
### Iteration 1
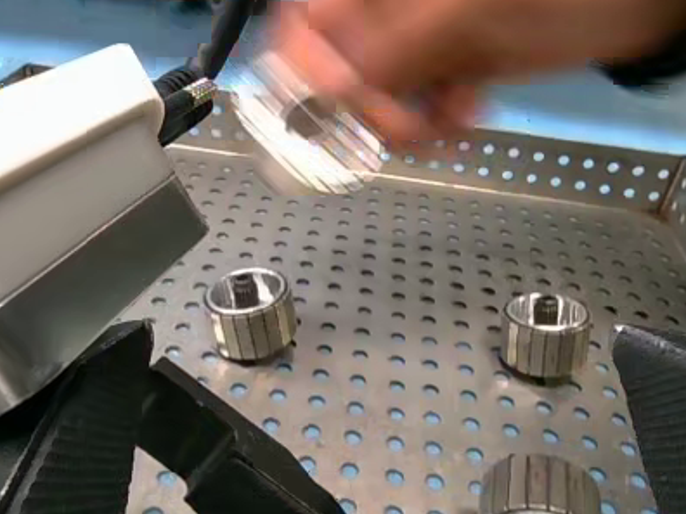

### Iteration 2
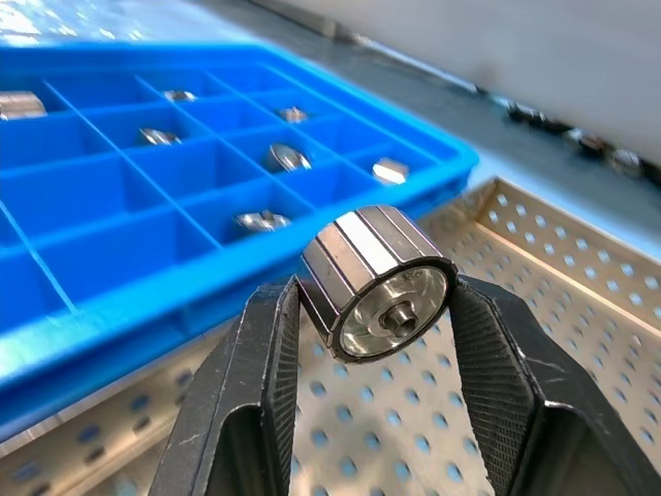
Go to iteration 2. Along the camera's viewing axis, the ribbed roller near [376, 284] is 3 inches out.

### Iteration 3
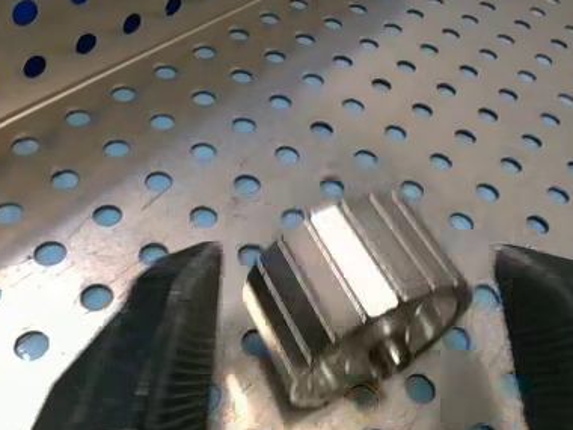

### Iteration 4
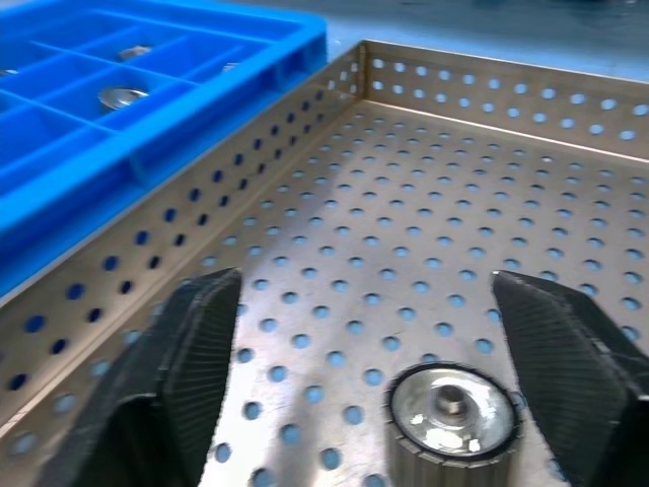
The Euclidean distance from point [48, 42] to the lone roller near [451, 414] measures 14 inches.
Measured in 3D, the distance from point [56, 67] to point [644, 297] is 13 inches.
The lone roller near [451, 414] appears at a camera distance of 4 inches.
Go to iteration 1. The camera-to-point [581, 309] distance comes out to 11 inches.
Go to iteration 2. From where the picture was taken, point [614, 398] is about 8 inches away.
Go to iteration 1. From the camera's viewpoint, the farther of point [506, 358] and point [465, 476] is point [506, 358].
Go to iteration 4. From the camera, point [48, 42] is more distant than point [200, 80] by 2 inches.
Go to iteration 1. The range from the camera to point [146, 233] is 4 inches.
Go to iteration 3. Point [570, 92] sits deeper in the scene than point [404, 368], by 3 inches.
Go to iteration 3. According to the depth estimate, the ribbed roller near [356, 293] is 4 inches from the camera.
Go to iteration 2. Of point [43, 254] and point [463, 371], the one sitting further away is point [43, 254].
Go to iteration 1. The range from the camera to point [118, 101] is 3 inches.
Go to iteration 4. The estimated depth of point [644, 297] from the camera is 6 inches.
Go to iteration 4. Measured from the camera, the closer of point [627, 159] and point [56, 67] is point [627, 159].
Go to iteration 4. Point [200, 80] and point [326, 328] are 7 inches apart.
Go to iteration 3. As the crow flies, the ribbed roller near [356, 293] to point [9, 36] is 4 inches.
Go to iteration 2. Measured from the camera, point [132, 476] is 5 inches away.
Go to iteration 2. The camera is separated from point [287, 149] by 10 inches.
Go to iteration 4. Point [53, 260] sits 5 inches from the camera.
